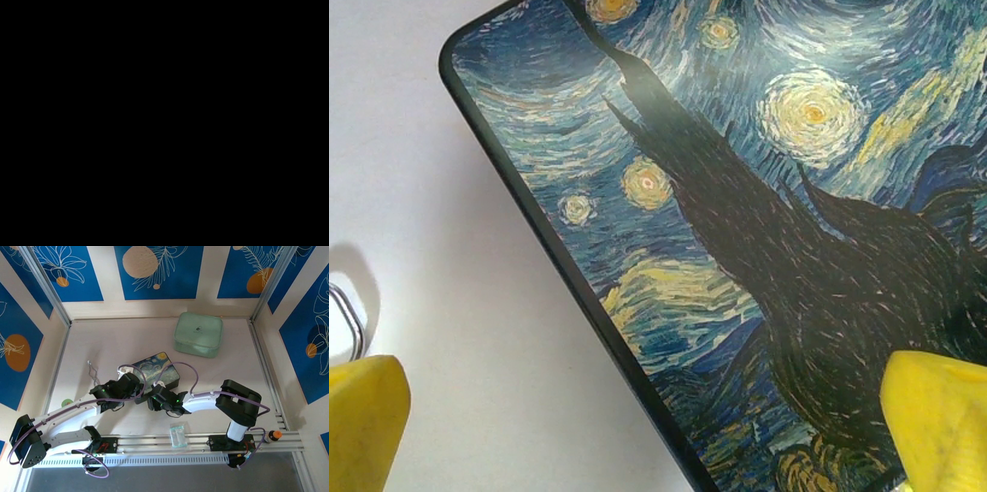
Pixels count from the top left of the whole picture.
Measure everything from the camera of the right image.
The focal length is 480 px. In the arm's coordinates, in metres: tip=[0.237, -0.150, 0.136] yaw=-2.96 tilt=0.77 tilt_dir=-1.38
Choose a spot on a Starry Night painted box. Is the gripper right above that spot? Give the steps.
Starry Night painted box: pixel (792, 155)
Going straight down, the gripper lands at: (646, 369)
Error right in the image ≈ 0.045 m
Error up in the image ≈ 0.060 m
Image right, in the arm's axes = (cos(yaw), sin(yaw)) = (cos(-2.96), sin(-2.96)) = (-0.984, -0.181)
Image up, in the arm's axes = (-sin(yaw), cos(yaw)) = (0.181, -0.984)
Move = error right × image right + error up × image up = 0.045 × (-0.984, -0.181) + 0.060 × (0.181, -0.984) = (-0.033, -0.067) m
Target = tip + move = (0.237, -0.150) + (-0.033, -0.067) = (0.204, -0.217) m
Length of the move = √((-0.033)² + (-0.067)²) = 0.075 m
Lined up (within 0.02 m)? 0.075 ≥ 0.02, so no
